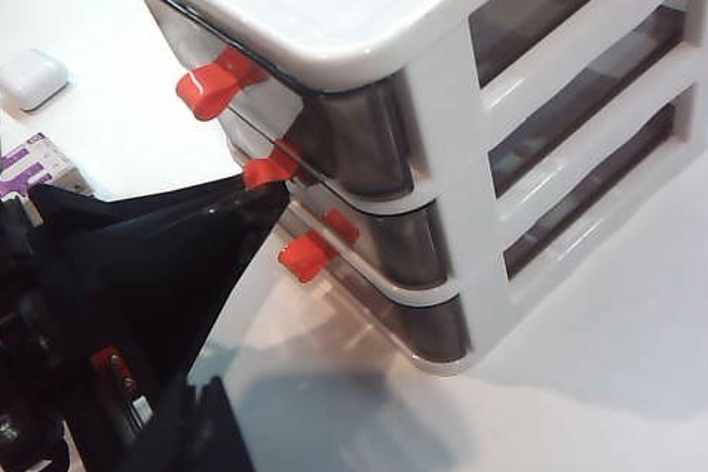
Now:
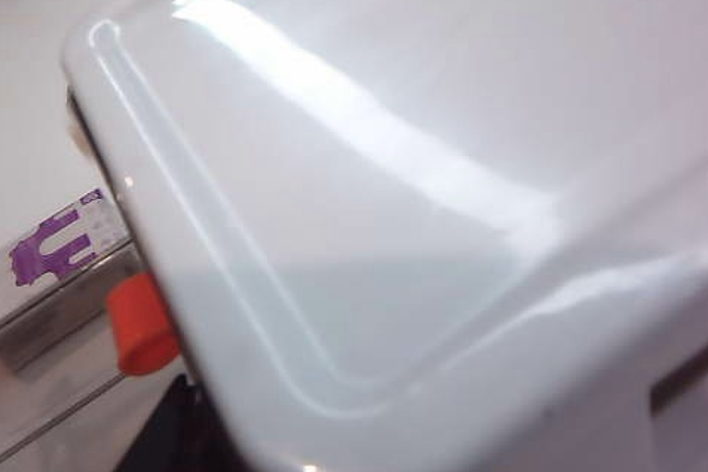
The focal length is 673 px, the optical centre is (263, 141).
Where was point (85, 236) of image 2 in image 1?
[38, 164]
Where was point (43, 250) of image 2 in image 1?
[3, 178]
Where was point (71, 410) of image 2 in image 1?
hidden
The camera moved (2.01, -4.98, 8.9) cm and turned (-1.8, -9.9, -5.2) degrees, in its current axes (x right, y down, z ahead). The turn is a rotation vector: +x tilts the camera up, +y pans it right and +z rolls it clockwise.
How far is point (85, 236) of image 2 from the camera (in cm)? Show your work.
In image 1: (38, 164)
Lens distortion: small
Corrected for the turn = (38, 164) rotated by (1.8, 9.9, 5.2) degrees = (161, 128)
Disparity in y = 128 - 236 = -108 px
Pixels from centre = 128 - 141 = -13 px
Depth = (focal length * move down - pixels from centre * move ahead) / disparity = (673 * (-4.98) - (-13) * 8.9) / (-108) = (-3351.54 - (-115.7)) / (-108) = -3235.84 / (-108) = 30.0 cm
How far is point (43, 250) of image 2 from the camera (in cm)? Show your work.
In image 1: (3, 178)
Lens distortion: small
Corrected for the turn = (3, 178) rotated by (1.8, 9.9, 5.2) degrees = (128, 138)
Disparity in y = 138 - 250 = -112 px
Pixels from centre = 138 - 141 = -3 px
Depth = (focal length * move down - pixels from centre * move ahead) / disparity = (673 * (-4.98) - (-3) * 8.9) / (-112) = (-3351.54 - (-26.7)) / (-112) = -3324.84 / (-112) = 29.7 cm
